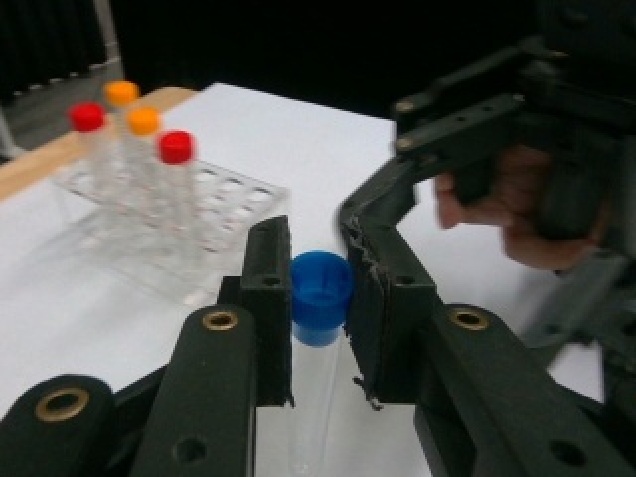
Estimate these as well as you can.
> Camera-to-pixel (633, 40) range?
152 mm.
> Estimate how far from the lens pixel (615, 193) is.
144 mm.
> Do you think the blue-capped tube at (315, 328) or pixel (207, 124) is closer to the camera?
The blue-capped tube at (315, 328).
